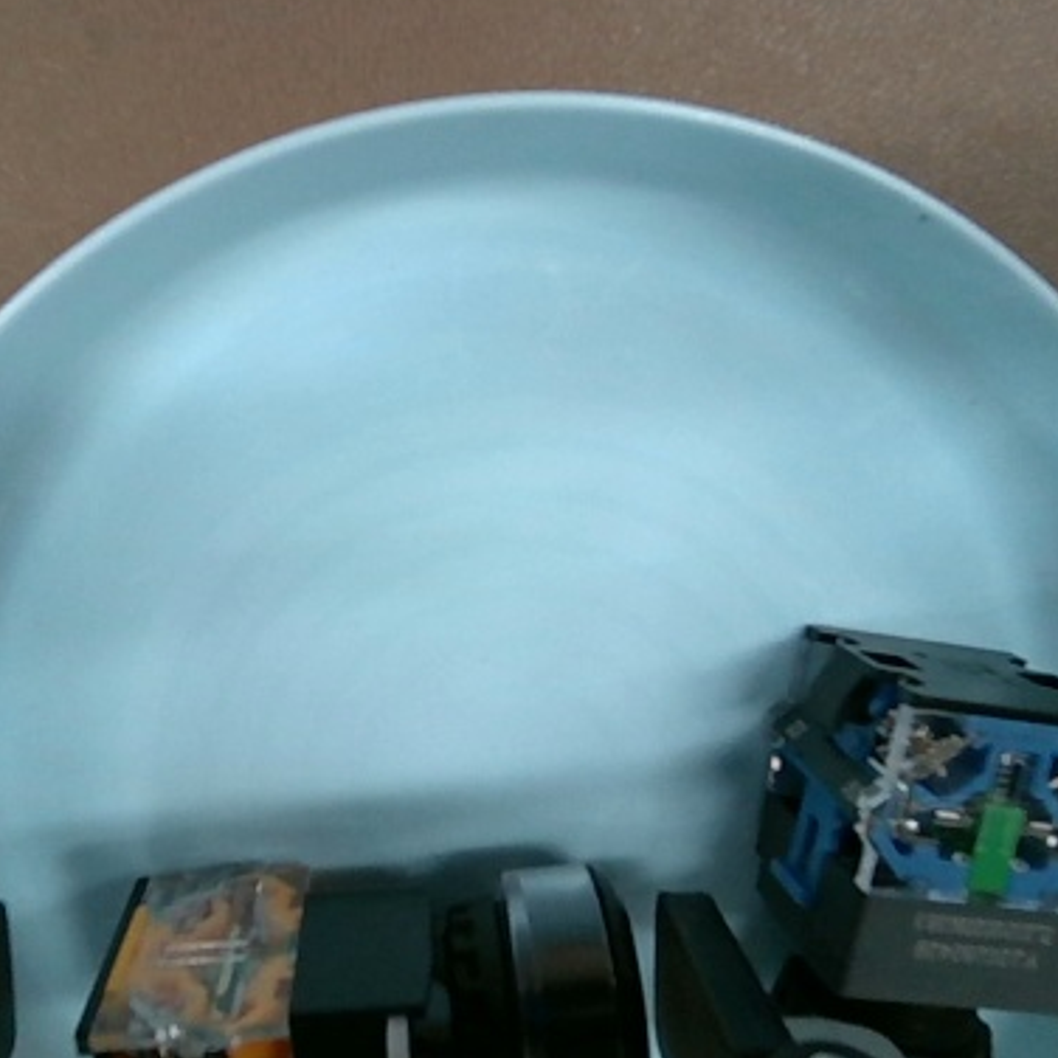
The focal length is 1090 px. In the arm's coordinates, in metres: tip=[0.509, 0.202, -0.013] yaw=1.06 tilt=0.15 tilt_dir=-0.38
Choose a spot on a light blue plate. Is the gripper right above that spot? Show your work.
Light blue plate: at (395, 502)
Where the gripper would land: (340, 919)
Offset right in the image: about 0.010 m
Offset up in the image: about 0.065 m
Image right, in the arm's axes = (cos(yaw), sin(yaw)) = (cos(1.06), sin(1.06)) = (0.489, 0.872)
Image up, in the arm's axes = (-sin(yaw), cos(yaw)) = (-0.872, 0.489)
Move = offset right * image right + offset up * image up = 0.010 * (0.489, 0.872) + 0.065 * (-0.872, 0.489) = (-0.052, 0.041) m
New position = tip + move = (0.509, 0.202) + (-0.052, 0.041) = (0.457, 0.243) m
Distance to move = sqrt((-0.052)^2 + 0.041^2) = 0.066 m
Lined up (within 0.02 m)? 0.066 >= 0.02, so no
